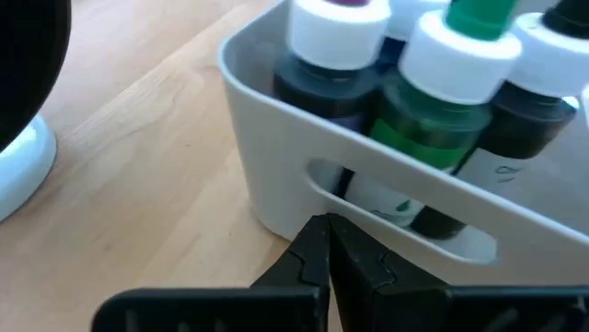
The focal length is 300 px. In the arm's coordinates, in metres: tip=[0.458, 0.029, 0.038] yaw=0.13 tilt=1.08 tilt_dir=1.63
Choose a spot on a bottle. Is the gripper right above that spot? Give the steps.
Bottle: at (532, 105)
Spot straight below the gripper: (324, 221)
Offset right in the picture ≈ 0.063 m
Offset up in the picture ≈ 0.021 m
Picture right, in the arm's axes = (cos(yaw), sin(yaw)) = (cos(0.13), sin(0.13)) = (0.992, 0.130)
Picture up, in the arm's axes = (-sin(yaw), cos(yaw)) = (-0.130, 0.992)
Move = offset right * picture right + offset up * picture up = 0.063 * (0.992, 0.130) + 0.021 * (-0.130, 0.992) = (0.060, 0.029) m
New position = tip + move = (0.458, 0.029) + (0.060, 0.029) = (0.518, 0.058) m
Length of the move = sqrt(0.060^2 + 0.029^2) = 0.067 m
Lined up (within 0.02 m)? 0.067 >= 0.02, so no
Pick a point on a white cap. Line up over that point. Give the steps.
White cap: at (336, 31)
Spot straight below the gripper: (324, 221)
Offset right in the picture ≈ -0.004 m
Offset up in the picture ≈ 0.029 m
Picture right, in the arm's axes = (cos(yaw), sin(yaw)) = (cos(0.13), sin(0.13)) = (0.992, 0.130)
Picture up, in the arm's axes = (-sin(yaw), cos(yaw)) = (-0.130, 0.992)
Move = offset right * picture right + offset up * picture up = -0.004 * (0.992, 0.130) + 0.029 * (-0.130, 0.992) = (-0.008, 0.028) m
New position = tip + move = (0.458, 0.029) + (-0.008, 0.028) = (0.450, 0.057) m
Length of the move = sqrt((-0.008)^2 + 0.028^2) = 0.029 m
Lined up to begin with (within 0.02 m)? 0.029 >= 0.02, so no
